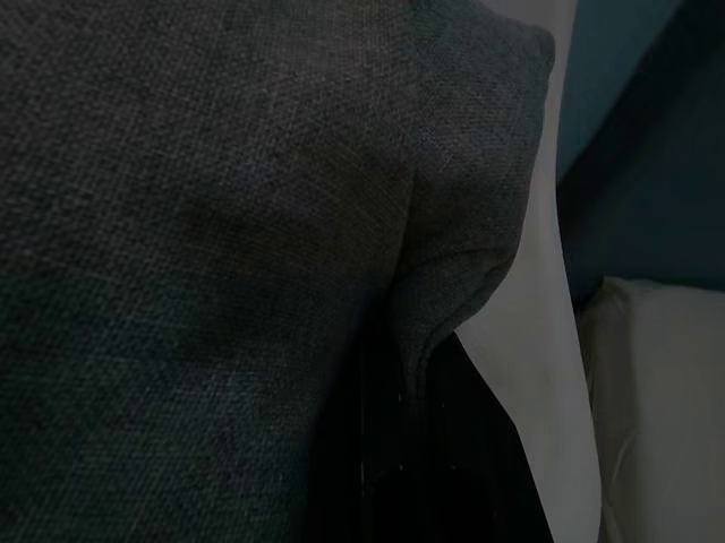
1. Estimate the distance between the camera and the surface at (375, 287).
1) 10.8 centimeters
2) 7.7 centimeters
2
2. i need the depth for the surface at (421, 290)
1) 7.8 centimeters
2) 5.1 centimeters
3) 3.3 centimeters
1
3. What distance separates the surface at (581, 217) from the camera?
1) 12.5 centimeters
2) 50.0 centimeters
3) 25.0 centimeters
2
4. How far away from the viewer does the surface at (480, 34) sit?
1) 7.6 centimeters
2) 3.9 centimeters
1
